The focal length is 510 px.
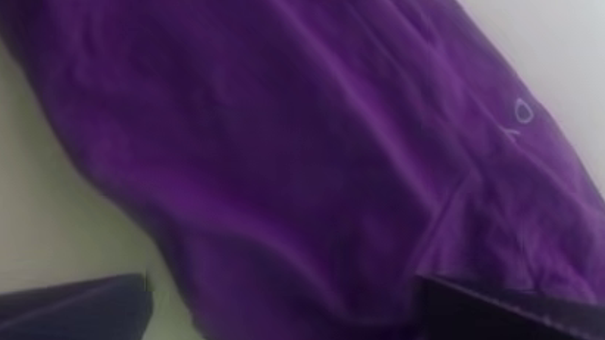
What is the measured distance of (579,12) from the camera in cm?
26.2

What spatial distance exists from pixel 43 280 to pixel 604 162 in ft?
0.883

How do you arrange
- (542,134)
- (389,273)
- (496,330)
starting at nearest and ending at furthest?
(496,330), (389,273), (542,134)

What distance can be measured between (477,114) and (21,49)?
0.505 feet

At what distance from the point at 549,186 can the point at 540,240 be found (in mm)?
18

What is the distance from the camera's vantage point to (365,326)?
14.0cm

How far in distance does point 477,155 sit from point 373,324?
60 mm

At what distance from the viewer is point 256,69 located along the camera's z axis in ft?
0.478

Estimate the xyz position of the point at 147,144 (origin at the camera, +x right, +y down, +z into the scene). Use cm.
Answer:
(-4.5, -0.7, 14.3)

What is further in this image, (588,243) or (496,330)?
(588,243)

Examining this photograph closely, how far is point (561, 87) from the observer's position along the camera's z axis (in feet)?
0.789

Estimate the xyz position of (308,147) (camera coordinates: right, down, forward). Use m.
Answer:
(0.002, -0.006, 0.145)

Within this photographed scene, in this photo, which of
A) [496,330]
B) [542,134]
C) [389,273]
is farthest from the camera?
[542,134]

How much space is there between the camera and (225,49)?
0.478 feet

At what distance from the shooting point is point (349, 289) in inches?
5.51

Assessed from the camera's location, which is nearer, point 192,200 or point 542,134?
point 192,200

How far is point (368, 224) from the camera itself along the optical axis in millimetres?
142

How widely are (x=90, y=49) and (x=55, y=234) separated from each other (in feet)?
0.208

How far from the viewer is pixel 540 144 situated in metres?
0.182

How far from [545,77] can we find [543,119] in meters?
0.060

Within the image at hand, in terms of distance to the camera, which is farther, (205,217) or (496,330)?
(205,217)

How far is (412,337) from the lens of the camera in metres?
0.142

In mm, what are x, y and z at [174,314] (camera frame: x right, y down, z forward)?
(-43, 49, 163)
